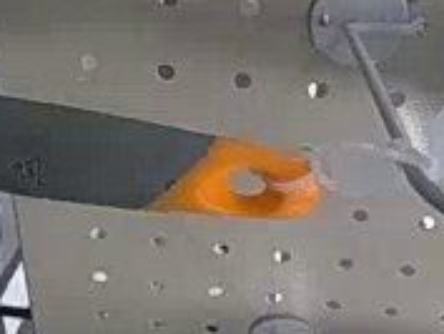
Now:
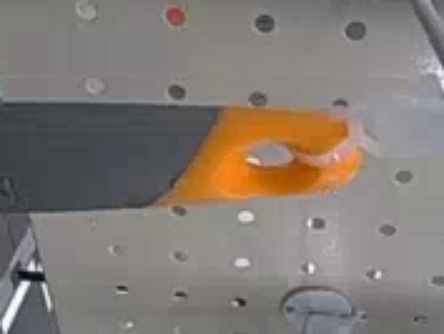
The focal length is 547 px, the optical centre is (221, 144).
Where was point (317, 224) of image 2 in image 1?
[284, 257]
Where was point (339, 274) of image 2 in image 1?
[303, 304]
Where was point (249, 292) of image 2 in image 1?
[220, 319]
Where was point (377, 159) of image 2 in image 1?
[332, 193]
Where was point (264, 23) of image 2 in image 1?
[242, 80]
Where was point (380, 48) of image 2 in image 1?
[339, 106]
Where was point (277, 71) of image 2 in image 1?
[252, 121]
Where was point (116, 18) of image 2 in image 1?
[115, 71]
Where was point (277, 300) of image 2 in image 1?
[246, 327]
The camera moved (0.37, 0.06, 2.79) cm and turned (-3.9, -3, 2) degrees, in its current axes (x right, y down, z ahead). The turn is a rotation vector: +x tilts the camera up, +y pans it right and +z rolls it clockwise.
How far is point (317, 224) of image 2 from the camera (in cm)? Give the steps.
Match in image 1: (284, 257)
Lens distortion: small
Corrected for the turn = (284, 257) rotated by (3.9, 3, -2) degrees = (316, 217)
Parallax in y = 217 - 224 = -7 px, too small to triangulate
Depth ≈ 22.7 cm
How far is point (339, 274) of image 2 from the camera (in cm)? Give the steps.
Match in image 1: (303, 304)
Lens distortion: small
Corrected for the turn = (303, 304) rotated by (3.9, 3, -2) degrees = (336, 262)
Parallax in y = 262 - 274 = -12 px
Pixels from centre = 262 - 144 = 118 px
Depth = (focal length × move down - pixels from centre × move ahead) / parallax = (547 × 0.06 - 118 × 2.79) / (-12) = (32.82 - 329.22) / (-12) = -296.4 / (-12) = 24.7 cm
